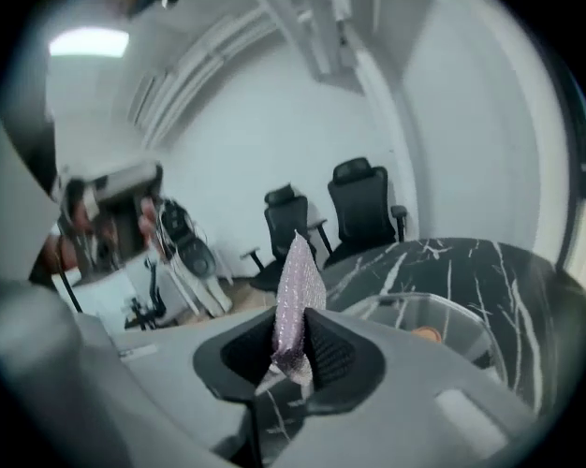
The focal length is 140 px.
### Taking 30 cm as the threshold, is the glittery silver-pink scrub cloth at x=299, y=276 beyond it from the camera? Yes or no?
no

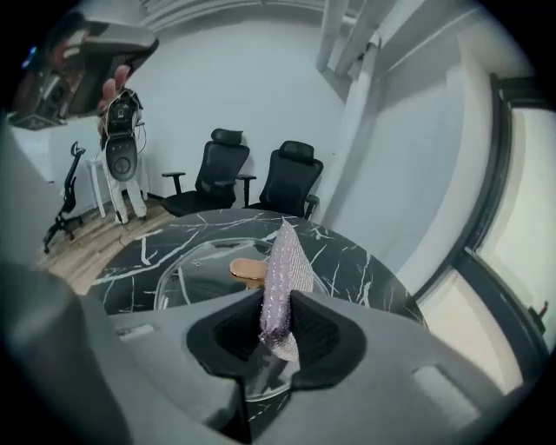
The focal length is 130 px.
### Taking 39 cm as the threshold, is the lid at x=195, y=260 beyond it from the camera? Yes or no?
no

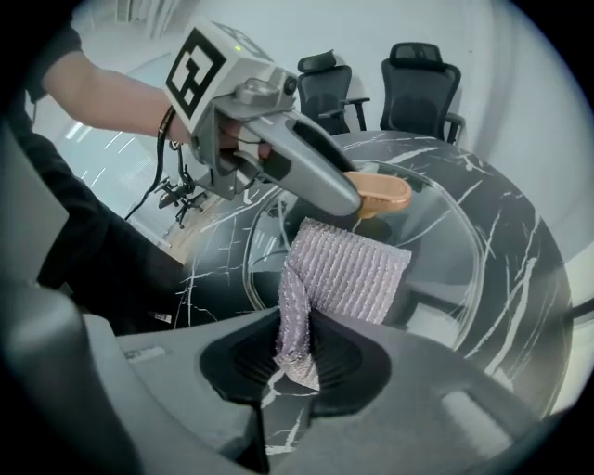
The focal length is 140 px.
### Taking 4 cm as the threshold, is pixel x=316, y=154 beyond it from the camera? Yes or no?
yes

